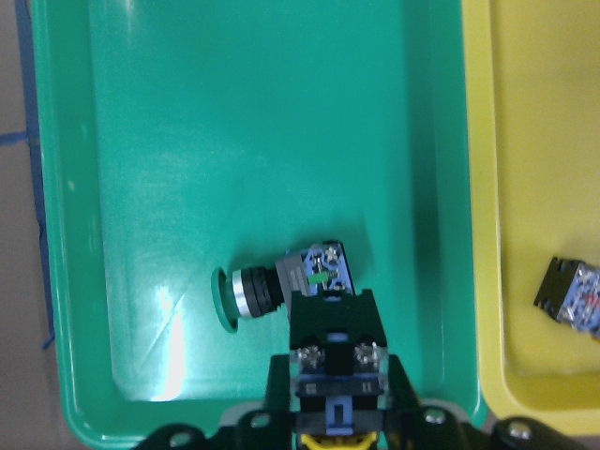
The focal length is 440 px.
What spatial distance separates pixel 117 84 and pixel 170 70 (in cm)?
3.4

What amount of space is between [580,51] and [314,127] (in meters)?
0.162

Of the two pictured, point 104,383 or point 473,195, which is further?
point 104,383

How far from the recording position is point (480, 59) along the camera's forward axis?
23.0cm

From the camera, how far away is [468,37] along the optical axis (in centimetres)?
23.0

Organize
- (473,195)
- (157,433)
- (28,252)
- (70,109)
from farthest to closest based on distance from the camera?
(28,252)
(70,109)
(473,195)
(157,433)

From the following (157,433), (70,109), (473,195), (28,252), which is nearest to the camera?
(157,433)

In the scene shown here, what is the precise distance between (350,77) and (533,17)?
4.43 inches

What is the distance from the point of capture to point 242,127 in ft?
0.879

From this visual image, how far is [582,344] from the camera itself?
0.263 meters

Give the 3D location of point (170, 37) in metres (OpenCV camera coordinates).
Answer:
(-0.081, -0.115, 0.267)

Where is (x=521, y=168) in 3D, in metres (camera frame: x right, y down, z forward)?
(0.131, -0.034, 0.259)

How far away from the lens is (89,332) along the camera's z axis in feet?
0.880

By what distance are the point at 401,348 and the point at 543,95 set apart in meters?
0.173

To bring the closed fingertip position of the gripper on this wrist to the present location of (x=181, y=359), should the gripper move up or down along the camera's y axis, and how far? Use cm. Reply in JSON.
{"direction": "down", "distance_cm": 2.8}

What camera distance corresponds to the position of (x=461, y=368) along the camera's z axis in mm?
255

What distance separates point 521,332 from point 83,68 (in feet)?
1.022

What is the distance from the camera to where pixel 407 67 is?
0.855ft

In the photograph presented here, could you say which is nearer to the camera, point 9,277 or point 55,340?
point 55,340

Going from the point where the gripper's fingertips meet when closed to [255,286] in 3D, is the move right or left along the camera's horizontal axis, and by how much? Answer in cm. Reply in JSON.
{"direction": "left", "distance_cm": 3.7}

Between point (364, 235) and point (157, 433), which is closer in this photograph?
point (157, 433)

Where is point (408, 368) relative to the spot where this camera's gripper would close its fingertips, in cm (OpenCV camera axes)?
(5.4, 3.1, 10.9)

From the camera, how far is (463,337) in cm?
25.2

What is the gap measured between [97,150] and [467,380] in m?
0.263

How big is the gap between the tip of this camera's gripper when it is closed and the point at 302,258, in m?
0.091

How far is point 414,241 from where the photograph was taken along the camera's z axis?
0.872 ft

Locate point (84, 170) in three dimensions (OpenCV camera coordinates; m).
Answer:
(-0.133, -0.034, 0.266)
